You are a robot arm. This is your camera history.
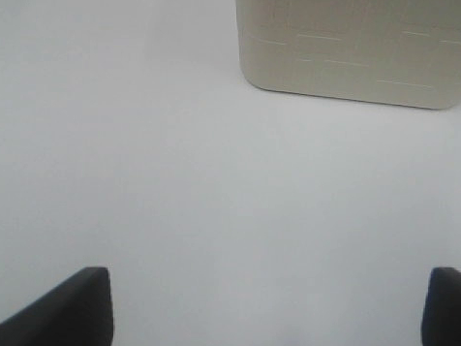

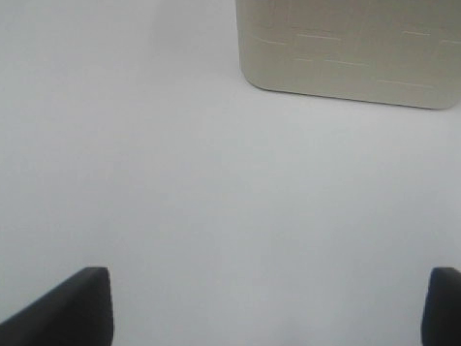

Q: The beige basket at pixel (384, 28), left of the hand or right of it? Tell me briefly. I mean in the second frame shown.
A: Looks like right.
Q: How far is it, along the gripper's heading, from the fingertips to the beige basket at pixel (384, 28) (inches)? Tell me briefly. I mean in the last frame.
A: Close to 11.6 in.
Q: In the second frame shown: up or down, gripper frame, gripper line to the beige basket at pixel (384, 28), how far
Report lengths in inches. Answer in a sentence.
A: Moving 1.7 in up aligns it.
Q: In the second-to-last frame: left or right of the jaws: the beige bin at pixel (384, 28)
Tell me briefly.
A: Right, that's it.
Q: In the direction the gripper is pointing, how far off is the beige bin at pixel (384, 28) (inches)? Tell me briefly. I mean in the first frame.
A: 11.6 in or so.
